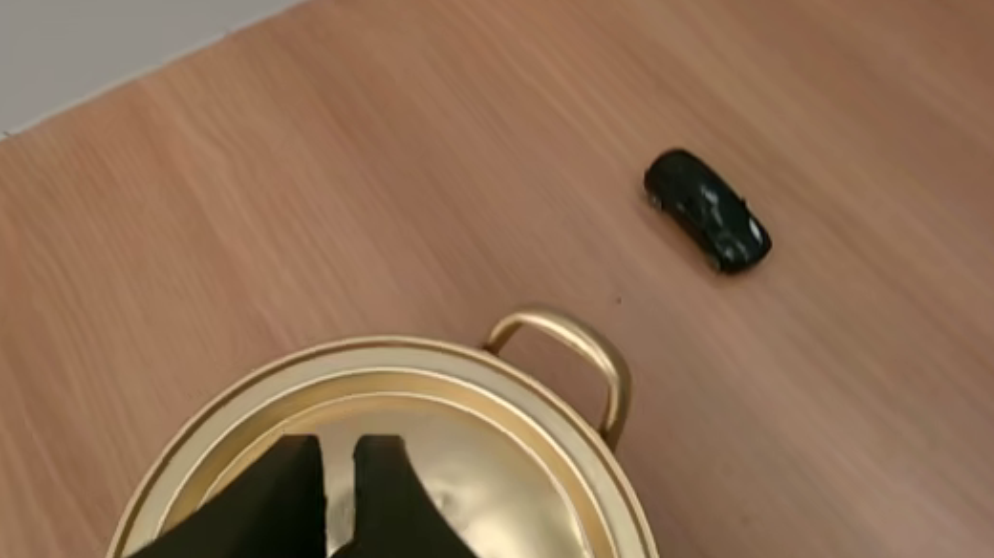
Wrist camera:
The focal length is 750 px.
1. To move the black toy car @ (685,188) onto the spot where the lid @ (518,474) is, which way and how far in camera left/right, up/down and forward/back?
90 millimeters left, 106 millimeters down and 101 millimeters back.
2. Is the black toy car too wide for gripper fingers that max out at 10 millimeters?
Yes.
